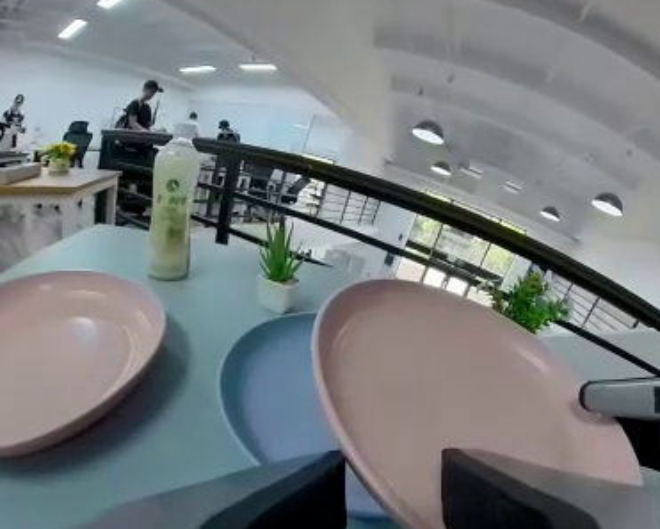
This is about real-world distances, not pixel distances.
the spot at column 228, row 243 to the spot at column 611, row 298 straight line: 68.6 in
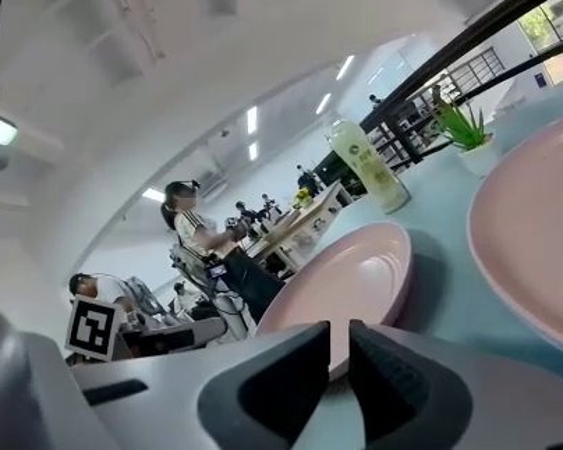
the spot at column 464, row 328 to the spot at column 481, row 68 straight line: 266.1 in
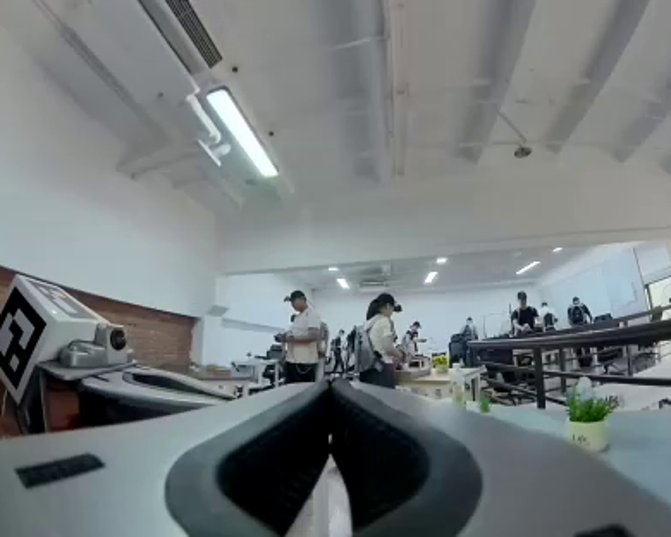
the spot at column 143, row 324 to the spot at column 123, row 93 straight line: 97.2 in
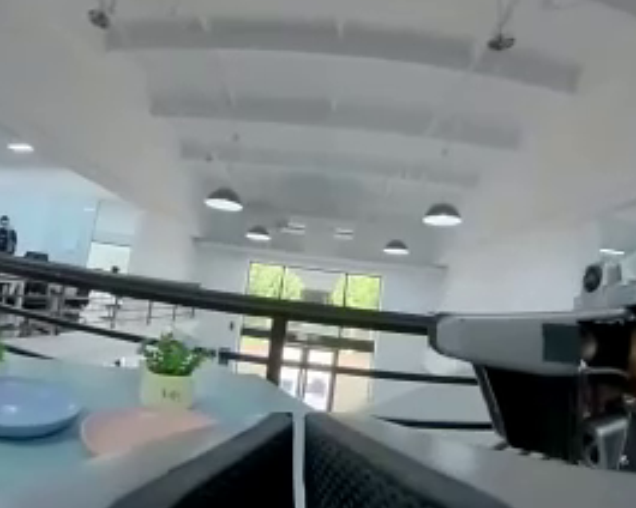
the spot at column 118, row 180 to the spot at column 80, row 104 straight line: 54.1 in
